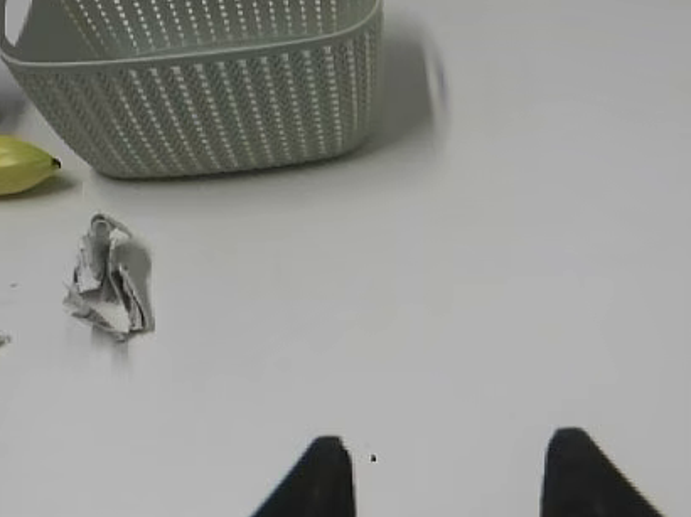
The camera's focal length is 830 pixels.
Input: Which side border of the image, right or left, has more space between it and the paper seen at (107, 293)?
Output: right
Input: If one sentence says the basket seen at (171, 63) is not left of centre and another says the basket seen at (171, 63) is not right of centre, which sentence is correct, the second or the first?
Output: the second
